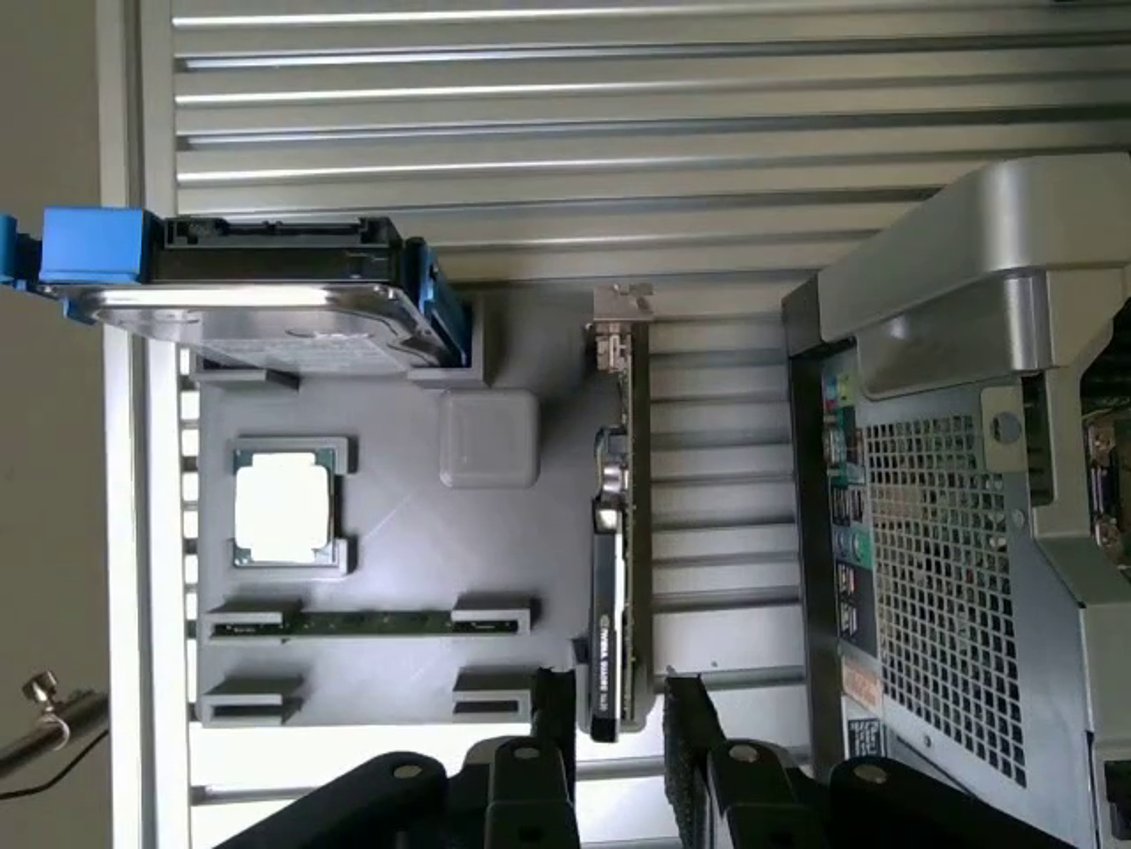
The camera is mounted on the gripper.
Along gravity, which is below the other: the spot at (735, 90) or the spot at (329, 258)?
The spot at (735, 90)
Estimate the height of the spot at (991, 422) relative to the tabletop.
15.5 cm
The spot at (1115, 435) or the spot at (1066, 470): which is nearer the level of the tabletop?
The spot at (1115, 435)
